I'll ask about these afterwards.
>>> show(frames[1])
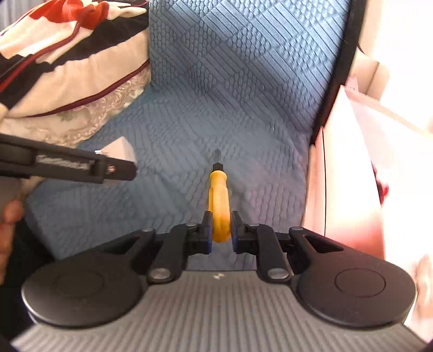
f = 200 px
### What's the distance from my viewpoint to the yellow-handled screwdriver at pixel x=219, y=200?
The z-distance from the camera to the yellow-handled screwdriver at pixel x=219, y=200 is 14.3 centimetres.

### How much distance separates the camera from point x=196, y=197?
Point x=196, y=197 appears at a camera distance of 27.9 centimetres.

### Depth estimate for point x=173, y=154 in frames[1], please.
The image puts point x=173, y=154 in frames[1] at a depth of 33.0 centimetres.

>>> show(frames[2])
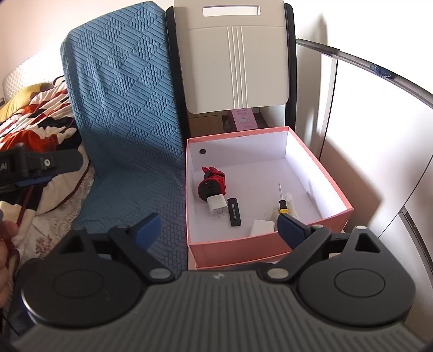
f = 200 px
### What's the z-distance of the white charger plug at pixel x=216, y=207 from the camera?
Seen from the camera, the white charger plug at pixel x=216, y=207 lies at a depth of 46.2 centimetres.

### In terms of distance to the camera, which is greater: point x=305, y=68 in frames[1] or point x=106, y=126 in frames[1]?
Between point x=305, y=68 in frames[1] and point x=106, y=126 in frames[1], the more distant from the lens is point x=106, y=126 in frames[1].

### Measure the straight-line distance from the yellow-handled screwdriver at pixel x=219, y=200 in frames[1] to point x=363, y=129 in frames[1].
Taking depth into account, the yellow-handled screwdriver at pixel x=219, y=200 in frames[1] and point x=363, y=129 in frames[1] are 28.0 centimetres apart.

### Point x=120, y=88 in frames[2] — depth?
From where the picture was taken, point x=120, y=88 in frames[2] is about 47.1 centimetres away.

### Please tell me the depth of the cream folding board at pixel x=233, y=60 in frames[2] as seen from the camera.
From the lens, the cream folding board at pixel x=233, y=60 in frames[2] is about 45.2 centimetres away.

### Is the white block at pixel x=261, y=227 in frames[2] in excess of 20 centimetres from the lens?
yes

